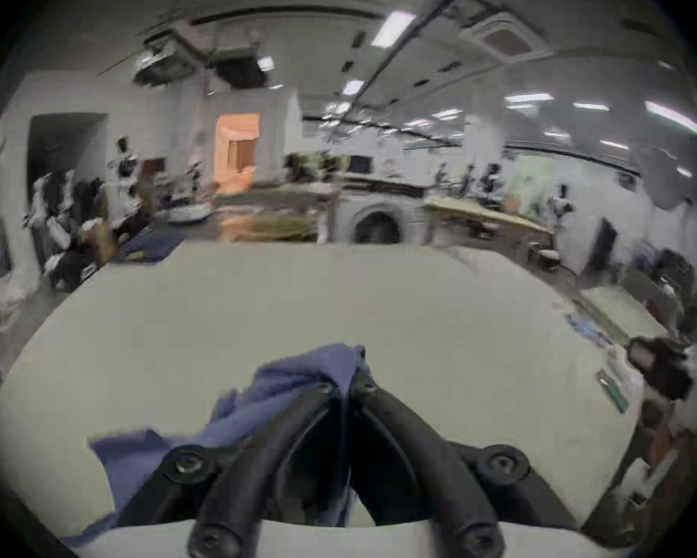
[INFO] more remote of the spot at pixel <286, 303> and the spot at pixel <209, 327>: spot at pixel <286, 303>
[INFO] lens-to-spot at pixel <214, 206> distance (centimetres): 130.2
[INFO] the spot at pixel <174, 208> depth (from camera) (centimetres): 268.8
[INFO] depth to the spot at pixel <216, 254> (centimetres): 70.7
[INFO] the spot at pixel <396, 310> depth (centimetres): 53.1
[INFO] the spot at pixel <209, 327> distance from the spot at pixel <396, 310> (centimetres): 42.7
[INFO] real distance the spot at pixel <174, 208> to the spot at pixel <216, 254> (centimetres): 320.8
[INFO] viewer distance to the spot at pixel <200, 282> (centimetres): 52.6
